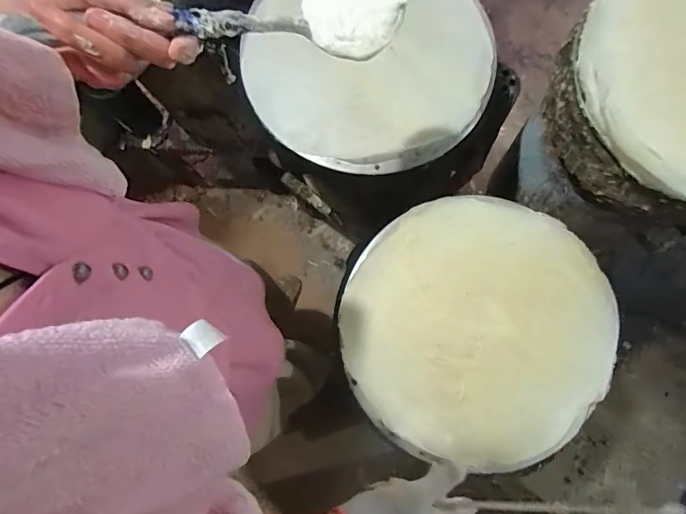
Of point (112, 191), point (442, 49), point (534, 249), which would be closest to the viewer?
point (112, 191)

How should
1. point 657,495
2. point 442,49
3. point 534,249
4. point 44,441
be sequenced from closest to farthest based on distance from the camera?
point 44,441 → point 534,249 → point 442,49 → point 657,495

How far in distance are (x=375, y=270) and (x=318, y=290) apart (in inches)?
31.49

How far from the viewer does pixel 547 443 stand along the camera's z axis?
0.521 meters

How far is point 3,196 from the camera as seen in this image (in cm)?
24.8

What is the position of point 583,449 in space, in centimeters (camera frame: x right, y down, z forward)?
(74.6, 59.7, 118.0)

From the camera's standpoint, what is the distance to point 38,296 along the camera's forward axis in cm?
23.5

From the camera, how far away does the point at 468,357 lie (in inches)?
22.30

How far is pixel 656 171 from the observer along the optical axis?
516 millimetres

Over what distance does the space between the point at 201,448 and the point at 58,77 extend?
0.218m

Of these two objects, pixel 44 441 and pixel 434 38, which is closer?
pixel 44 441

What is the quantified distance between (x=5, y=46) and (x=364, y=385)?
0.474 meters

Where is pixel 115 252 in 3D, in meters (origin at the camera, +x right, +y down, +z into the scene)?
(-0.151, -0.002, 0.313)

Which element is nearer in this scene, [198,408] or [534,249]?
[198,408]

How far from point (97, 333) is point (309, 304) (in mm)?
1165

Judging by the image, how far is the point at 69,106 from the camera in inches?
10.43

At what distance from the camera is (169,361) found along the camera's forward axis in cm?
25.0

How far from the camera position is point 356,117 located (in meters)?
0.671

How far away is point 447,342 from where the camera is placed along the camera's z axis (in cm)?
57.5

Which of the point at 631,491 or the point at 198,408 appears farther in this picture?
the point at 631,491

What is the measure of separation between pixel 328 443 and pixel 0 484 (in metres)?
1.230

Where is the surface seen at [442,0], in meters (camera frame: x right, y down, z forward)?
(0.161, -0.400, 0.672)

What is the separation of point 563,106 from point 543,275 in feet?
0.913
